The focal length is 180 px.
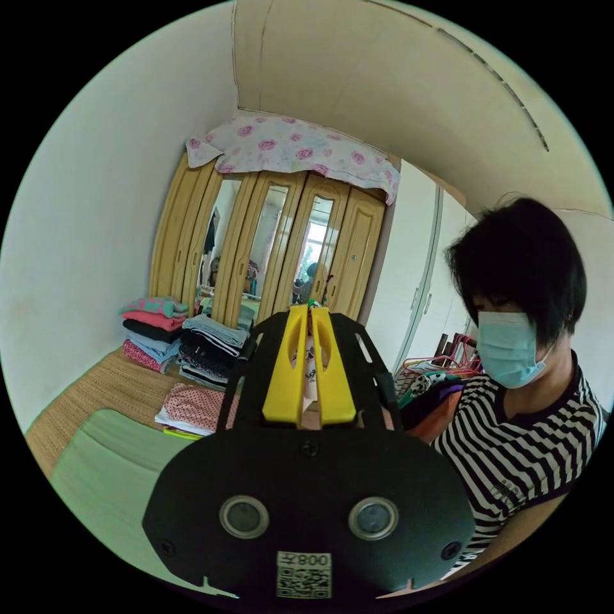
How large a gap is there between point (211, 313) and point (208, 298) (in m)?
0.17

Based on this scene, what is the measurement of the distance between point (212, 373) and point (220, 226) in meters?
1.48

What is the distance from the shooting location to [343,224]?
1.80 m

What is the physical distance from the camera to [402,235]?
1716 millimetres

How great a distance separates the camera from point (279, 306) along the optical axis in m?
1.85

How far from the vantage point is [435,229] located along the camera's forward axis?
175.2 centimetres

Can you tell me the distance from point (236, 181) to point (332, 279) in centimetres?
155.1

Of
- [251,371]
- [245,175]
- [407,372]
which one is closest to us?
[251,371]

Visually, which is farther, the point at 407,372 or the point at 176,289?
the point at 176,289

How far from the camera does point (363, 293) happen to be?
1947 millimetres

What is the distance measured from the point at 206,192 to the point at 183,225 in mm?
434

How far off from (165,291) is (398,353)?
2670 mm

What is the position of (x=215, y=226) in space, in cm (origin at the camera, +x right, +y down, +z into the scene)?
(-102.5, -94.0, 166.1)

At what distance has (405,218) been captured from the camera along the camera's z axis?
66.69 inches

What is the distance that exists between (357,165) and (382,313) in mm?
1616

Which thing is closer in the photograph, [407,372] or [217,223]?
[407,372]

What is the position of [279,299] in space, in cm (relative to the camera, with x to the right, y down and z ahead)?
(-31.5, -14.8, 186.9)

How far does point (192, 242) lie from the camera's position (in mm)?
1566

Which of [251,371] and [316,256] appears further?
[316,256]

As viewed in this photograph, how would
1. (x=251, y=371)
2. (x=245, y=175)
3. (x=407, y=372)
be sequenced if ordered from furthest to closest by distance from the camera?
(x=245, y=175)
(x=407, y=372)
(x=251, y=371)

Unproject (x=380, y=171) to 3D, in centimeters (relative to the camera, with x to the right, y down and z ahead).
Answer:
(78.6, -156.7, 153.1)

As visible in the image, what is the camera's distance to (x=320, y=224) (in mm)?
1802

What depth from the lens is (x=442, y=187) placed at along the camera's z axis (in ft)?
5.55
